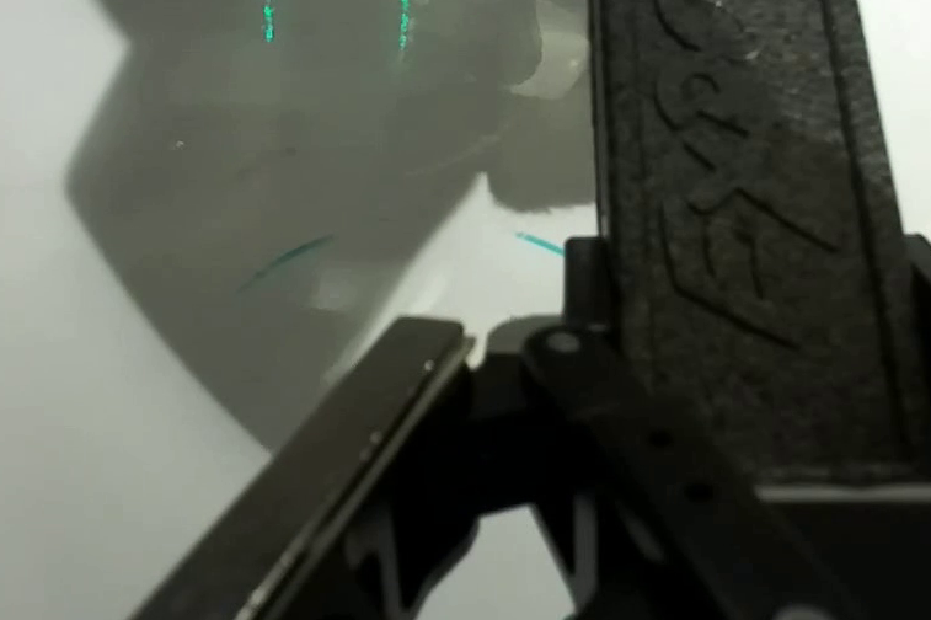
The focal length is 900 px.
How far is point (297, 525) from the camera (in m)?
0.087
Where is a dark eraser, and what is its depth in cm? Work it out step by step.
Position in the image: (750, 219)
Opposite edges: (600, 212), (886, 163)
Size in pixels = sqrt((886 - 600)^2 + (212 - 163)^2) = 290 px
Real size: about 4.8 cm
Depth = focal length * real size / size in pixels = 900 * 4.8 / 290 = 14.9 cm
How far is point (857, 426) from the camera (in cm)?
13.2
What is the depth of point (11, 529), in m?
0.237
